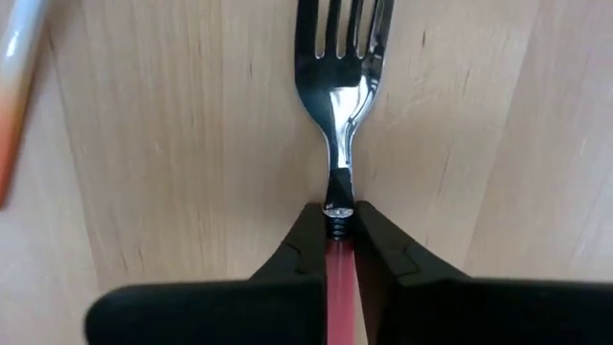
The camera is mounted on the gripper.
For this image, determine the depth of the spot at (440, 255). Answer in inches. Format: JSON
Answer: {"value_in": 4.7}
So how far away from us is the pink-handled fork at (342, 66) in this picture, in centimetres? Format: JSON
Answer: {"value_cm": 8.9}
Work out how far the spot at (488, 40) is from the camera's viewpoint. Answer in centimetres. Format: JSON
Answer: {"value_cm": 9.4}
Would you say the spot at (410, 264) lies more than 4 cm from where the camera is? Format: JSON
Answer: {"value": true}
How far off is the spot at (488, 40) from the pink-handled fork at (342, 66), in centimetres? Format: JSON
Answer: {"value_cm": 4.7}
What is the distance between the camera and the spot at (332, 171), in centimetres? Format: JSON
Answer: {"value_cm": 9.7}
